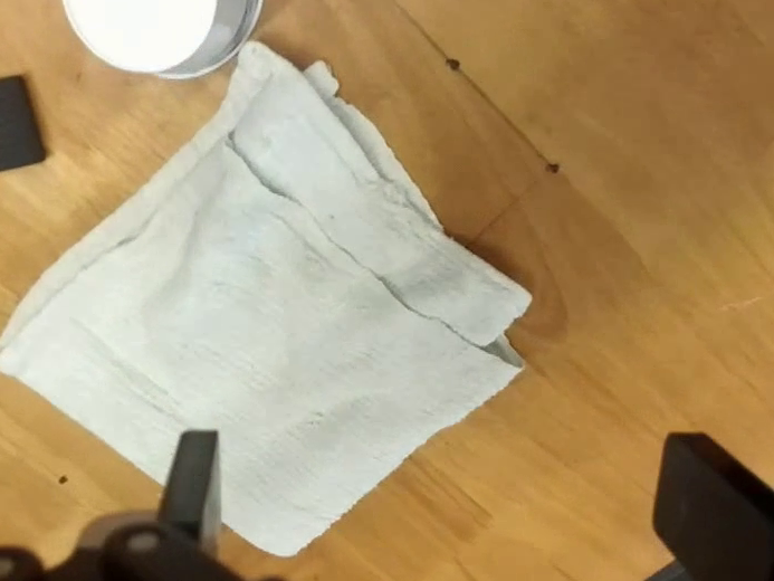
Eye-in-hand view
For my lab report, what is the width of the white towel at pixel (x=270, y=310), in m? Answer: 0.19 m
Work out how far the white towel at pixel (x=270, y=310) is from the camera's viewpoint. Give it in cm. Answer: 41 cm
